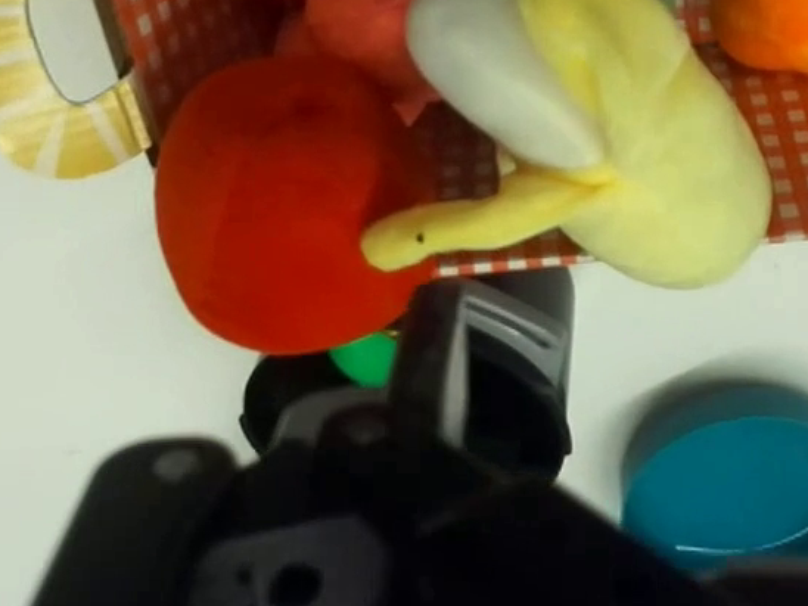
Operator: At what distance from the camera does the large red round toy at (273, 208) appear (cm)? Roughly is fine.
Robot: 26
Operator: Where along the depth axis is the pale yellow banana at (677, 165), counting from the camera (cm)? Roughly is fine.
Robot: 26
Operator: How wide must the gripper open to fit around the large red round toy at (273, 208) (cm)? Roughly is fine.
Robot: 7
